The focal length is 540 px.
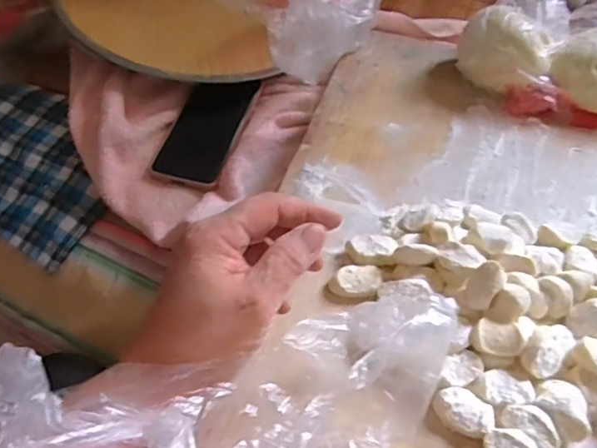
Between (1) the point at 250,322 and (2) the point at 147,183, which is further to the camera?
(2) the point at 147,183

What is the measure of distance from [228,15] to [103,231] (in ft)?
0.98

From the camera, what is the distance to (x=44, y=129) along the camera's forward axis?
1.926 feet

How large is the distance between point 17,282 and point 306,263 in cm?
38.3

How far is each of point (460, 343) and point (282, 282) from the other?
0.517 ft

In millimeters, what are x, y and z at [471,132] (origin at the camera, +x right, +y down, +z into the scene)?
(167, -88, 532)

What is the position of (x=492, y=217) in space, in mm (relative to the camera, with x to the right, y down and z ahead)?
(155, -5, 441)

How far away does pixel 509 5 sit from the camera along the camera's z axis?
0.56m

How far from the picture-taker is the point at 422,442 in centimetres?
32.3

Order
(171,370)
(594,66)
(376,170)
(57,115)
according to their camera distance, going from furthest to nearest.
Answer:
(57,115) → (594,66) → (376,170) → (171,370)

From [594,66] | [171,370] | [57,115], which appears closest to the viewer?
[171,370]

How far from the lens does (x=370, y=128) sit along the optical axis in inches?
20.81

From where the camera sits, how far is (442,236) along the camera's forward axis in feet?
1.34

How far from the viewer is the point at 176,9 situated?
0.63 m

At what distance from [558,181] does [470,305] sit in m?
0.19

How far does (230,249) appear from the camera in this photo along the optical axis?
0.867ft

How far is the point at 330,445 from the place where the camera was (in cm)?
24.8

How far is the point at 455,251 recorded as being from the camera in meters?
0.39

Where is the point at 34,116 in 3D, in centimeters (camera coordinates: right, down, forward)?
(-30.1, -12.2, 60.1)

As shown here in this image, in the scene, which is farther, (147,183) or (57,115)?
(57,115)

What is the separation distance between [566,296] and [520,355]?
0.06 metres

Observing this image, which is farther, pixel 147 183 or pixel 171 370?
pixel 147 183

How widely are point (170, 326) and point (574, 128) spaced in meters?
0.48
